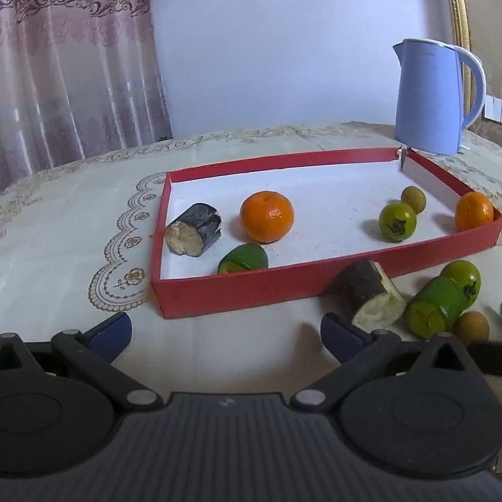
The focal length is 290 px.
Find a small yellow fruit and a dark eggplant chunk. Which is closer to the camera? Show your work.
Small yellow fruit: pixel (411, 195), depth ≈ 24.0 cm
Dark eggplant chunk: pixel (195, 229), depth ≈ 20.9 cm
Depths: 20.9 < 24.0
Answer: dark eggplant chunk
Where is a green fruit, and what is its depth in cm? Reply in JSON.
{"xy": [396, 220], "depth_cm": 20.2}
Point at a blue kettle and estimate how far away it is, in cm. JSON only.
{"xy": [431, 121], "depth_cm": 40.7}
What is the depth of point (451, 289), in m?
0.128
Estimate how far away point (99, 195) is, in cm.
37.9
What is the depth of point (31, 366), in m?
0.063
